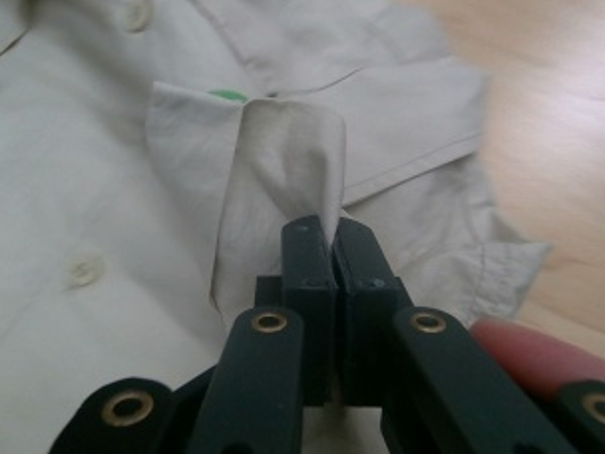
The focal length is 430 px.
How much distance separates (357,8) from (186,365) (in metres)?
0.18

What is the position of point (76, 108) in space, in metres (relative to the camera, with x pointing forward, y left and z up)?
(0.175, 0.093, 0.049)

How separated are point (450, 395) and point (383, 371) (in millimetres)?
26

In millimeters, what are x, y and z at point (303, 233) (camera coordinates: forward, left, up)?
(103, 0, -2)

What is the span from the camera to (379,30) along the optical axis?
0.685 ft

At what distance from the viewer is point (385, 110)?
0.613ft

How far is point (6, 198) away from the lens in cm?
15.4

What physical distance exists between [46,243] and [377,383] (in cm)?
12.2

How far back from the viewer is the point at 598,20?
23.8cm

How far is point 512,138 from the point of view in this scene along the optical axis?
0.20m

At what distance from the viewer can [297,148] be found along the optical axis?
139 mm

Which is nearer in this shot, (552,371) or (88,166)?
(552,371)

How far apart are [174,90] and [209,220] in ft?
0.18

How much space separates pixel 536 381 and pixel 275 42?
18.0 cm

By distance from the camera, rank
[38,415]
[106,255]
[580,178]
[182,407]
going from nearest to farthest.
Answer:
[182,407] → [38,415] → [106,255] → [580,178]

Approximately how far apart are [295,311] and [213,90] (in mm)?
124

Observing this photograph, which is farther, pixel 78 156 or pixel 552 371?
pixel 78 156

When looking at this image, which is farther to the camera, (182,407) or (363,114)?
(363,114)

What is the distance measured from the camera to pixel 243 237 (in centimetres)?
13.6

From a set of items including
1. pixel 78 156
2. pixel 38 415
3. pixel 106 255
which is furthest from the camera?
pixel 78 156

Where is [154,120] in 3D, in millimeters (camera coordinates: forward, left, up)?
(162, 56, 40)

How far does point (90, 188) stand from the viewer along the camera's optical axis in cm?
16.0

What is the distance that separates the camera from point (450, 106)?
0.621ft
